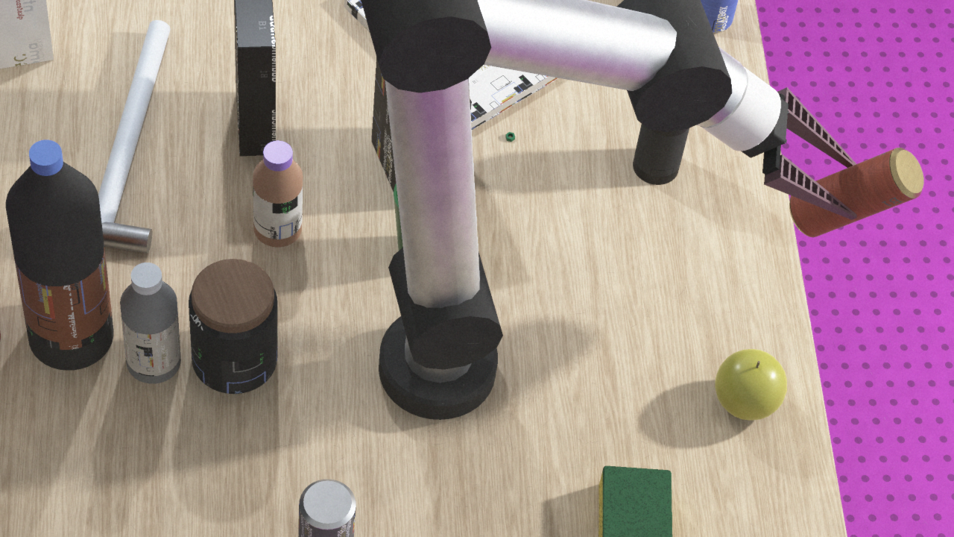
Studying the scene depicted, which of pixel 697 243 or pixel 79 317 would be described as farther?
pixel 697 243

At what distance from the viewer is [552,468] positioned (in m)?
2.215

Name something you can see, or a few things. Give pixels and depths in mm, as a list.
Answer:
- can [862, 191]: 2142 mm

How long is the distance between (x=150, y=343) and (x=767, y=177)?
2.078ft

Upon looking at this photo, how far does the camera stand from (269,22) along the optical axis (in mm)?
2278

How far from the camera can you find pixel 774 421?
7.438ft

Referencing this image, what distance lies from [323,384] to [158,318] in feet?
0.661

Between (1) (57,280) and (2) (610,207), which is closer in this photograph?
(1) (57,280)

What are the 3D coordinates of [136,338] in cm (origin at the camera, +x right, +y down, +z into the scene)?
(-34.0, 7.0, 216.8)

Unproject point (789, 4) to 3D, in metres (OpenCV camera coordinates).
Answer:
(0.523, -0.442, 3.626)

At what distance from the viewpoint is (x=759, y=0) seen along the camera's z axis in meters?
3.625

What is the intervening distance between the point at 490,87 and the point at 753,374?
48.4 cm

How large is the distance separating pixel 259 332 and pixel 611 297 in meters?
0.408

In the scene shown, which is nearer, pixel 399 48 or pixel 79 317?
pixel 399 48

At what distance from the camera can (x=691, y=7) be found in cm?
201.1

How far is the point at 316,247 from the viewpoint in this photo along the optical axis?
234.7cm

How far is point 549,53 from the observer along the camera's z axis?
1.860m

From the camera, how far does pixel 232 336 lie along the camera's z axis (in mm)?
2143
